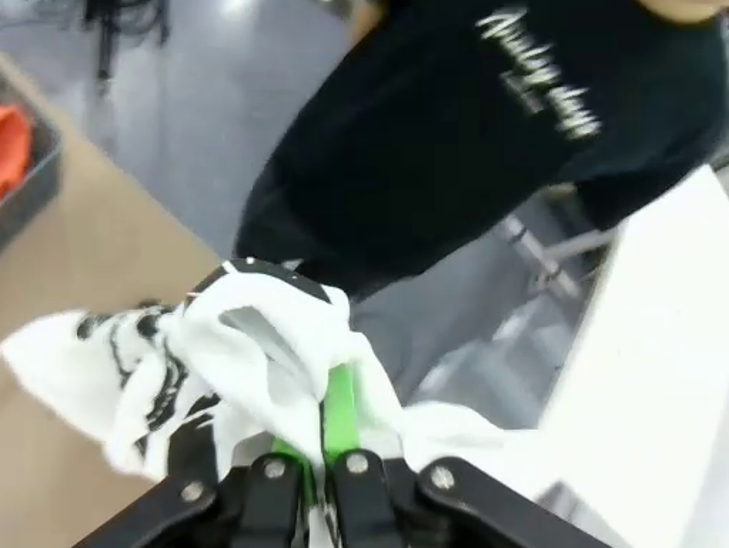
* **estimated depth of the point at (24, 435) (mm):** 522
* **viewer distance to the point at (538, 531) (mm):** 80
* **the point at (648, 430) z-depth (mm):** 997
* **closest to lens, the point at (230, 376) or the point at (686, 293):** point at (230, 376)
* **less depth (the point at (203, 76) vs the point at (340, 10)):** point at (203, 76)
